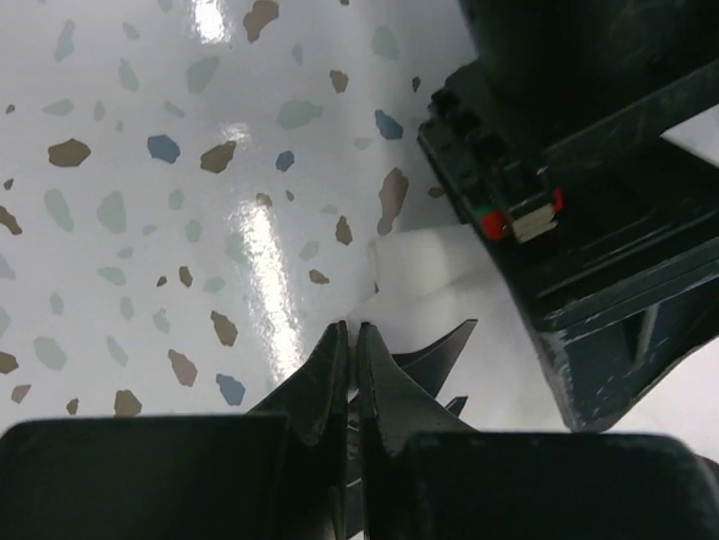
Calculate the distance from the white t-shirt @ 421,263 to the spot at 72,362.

approx. 18.5 cm

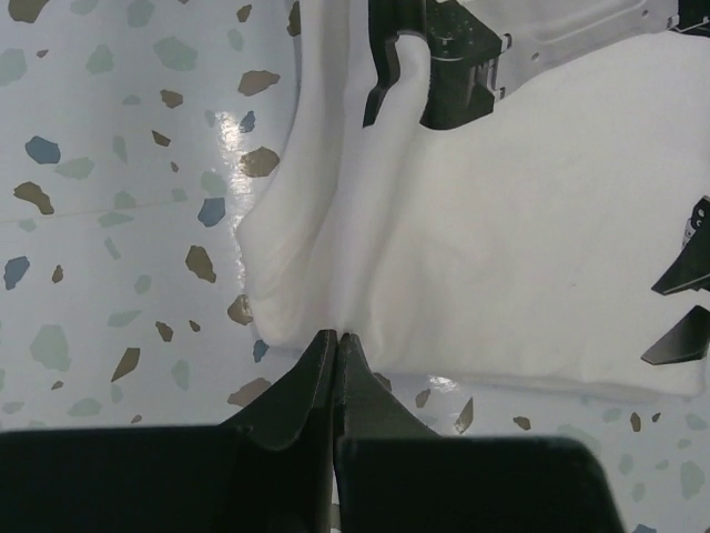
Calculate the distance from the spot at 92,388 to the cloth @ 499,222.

approx. 20.4 cm

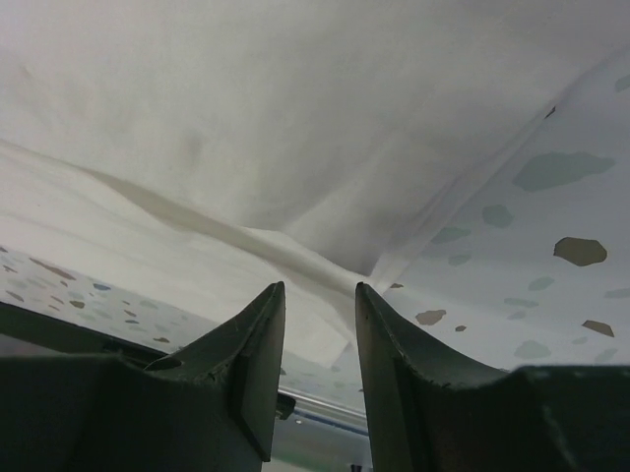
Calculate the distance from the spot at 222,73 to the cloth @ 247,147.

approx. 2.8 cm

